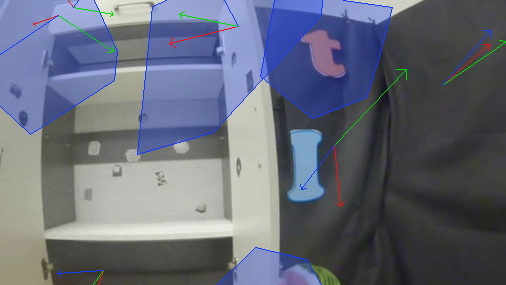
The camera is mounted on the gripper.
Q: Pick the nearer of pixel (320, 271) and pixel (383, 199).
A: pixel (320, 271)
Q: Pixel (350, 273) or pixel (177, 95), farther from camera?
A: pixel (350, 273)
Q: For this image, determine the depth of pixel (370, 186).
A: ~112.0 centimeters
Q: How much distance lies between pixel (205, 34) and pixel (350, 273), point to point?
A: ~121.5 centimeters
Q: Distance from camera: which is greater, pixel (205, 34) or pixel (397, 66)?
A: pixel (397, 66)
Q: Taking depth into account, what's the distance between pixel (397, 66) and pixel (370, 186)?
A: ~63.4 centimeters
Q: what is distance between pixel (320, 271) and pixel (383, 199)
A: ~52.0 centimeters
